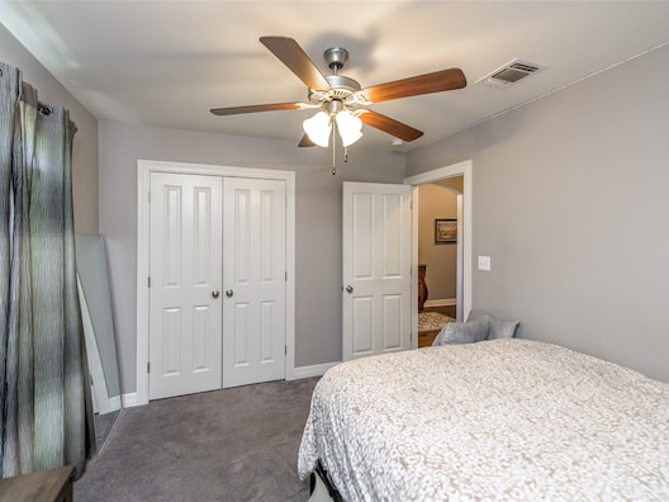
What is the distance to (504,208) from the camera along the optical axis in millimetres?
2622

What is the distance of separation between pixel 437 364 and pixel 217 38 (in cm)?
205

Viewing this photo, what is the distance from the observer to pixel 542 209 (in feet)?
7.69

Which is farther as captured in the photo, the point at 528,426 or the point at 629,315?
the point at 629,315

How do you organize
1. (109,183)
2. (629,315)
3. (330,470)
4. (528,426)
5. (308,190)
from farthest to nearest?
(308,190), (109,183), (629,315), (330,470), (528,426)

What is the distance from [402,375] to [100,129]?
10.0 feet

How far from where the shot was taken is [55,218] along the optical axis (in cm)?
174

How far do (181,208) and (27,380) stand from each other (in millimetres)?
1789

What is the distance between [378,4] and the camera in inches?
55.9

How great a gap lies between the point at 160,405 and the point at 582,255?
3412mm

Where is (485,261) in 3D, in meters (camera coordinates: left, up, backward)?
(-1.27, -0.09, -2.80)

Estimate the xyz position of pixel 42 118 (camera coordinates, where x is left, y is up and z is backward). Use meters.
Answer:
(1.58, 0.71, -1.72)

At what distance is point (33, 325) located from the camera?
1.54 m

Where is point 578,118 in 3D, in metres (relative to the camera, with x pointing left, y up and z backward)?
(-1.53, 0.83, -2.12)

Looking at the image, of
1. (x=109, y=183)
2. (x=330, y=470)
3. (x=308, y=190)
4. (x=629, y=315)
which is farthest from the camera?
(x=308, y=190)

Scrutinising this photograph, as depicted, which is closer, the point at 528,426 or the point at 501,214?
the point at 528,426

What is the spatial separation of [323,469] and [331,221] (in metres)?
2.34

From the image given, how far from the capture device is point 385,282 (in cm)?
357

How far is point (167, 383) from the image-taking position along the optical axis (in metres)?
2.92

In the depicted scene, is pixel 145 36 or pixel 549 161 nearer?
pixel 145 36

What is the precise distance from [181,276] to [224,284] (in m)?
0.39

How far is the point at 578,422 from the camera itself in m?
1.23

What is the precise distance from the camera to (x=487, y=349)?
6.64ft
